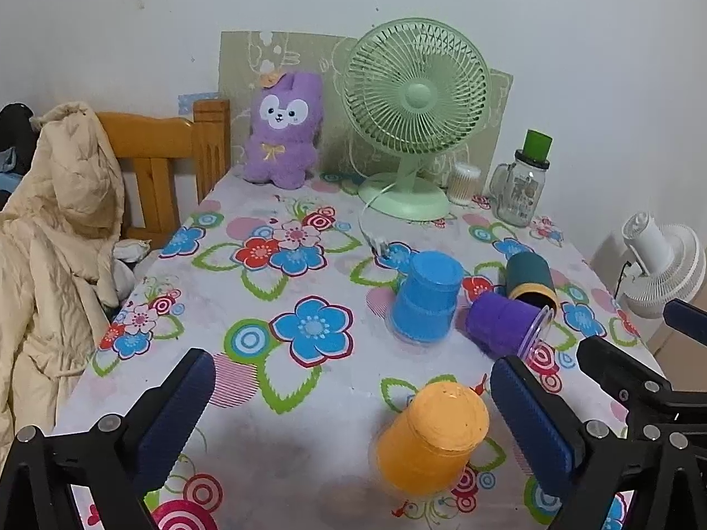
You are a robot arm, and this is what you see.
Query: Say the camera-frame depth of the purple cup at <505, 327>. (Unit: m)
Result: 0.306
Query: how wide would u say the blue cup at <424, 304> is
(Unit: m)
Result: 0.059
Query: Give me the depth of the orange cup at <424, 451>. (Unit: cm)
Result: 17.8
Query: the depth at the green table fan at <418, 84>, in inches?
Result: 16.1
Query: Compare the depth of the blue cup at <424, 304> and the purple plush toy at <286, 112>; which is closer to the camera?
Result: blue cup
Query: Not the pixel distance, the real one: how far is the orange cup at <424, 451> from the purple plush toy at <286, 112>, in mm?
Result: 559
